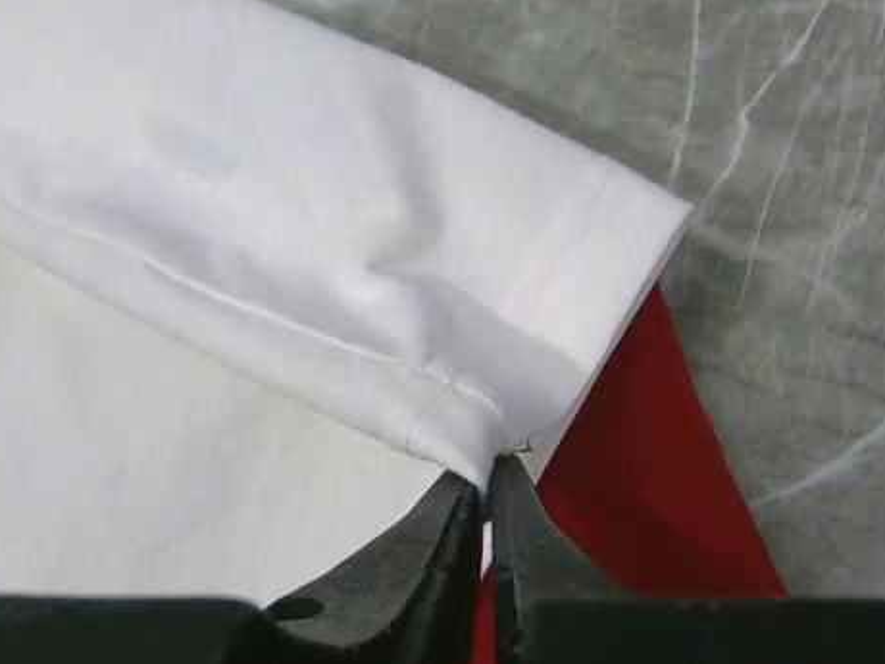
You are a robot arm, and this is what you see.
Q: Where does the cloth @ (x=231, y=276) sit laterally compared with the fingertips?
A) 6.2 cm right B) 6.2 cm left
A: B
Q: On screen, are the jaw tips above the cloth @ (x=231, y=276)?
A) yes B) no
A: B
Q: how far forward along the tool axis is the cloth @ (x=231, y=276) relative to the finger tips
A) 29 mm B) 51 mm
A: B
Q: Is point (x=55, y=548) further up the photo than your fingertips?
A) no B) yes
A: A
